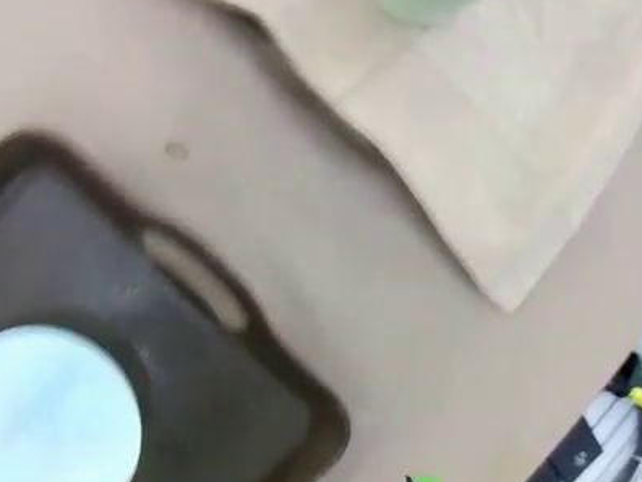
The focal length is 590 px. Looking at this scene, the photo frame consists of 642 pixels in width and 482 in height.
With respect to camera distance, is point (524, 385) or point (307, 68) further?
point (524, 385)

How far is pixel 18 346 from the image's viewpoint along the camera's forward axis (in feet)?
0.928

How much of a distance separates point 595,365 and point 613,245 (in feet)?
0.315

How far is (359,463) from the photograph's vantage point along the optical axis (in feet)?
1.274

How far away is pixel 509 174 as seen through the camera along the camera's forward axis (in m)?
0.384

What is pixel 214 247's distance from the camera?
1.186 feet

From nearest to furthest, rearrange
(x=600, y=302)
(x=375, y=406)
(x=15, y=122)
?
1. (x=15, y=122)
2. (x=375, y=406)
3. (x=600, y=302)

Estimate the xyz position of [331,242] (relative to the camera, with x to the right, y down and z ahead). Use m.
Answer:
(0.007, 0.001, 0.378)

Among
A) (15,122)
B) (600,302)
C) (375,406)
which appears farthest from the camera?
(600,302)

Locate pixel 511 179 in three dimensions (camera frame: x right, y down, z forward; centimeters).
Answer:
(12.8, -4.3, 38.4)

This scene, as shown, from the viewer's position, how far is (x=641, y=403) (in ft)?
1.873

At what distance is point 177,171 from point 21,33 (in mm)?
139

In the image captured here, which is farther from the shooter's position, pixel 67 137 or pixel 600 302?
pixel 600 302

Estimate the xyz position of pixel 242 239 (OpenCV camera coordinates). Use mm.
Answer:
(-49, -1, 365)

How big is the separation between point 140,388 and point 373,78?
9.69 inches

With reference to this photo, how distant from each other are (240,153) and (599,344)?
31.0cm

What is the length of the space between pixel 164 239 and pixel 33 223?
8.4 cm

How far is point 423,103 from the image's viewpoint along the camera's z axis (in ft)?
1.240

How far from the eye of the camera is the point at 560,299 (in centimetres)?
41.8

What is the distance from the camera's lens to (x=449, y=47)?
15.13 inches

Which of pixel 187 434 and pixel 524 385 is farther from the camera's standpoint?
pixel 524 385

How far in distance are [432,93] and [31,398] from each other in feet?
1.014

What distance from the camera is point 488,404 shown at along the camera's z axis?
0.409 meters
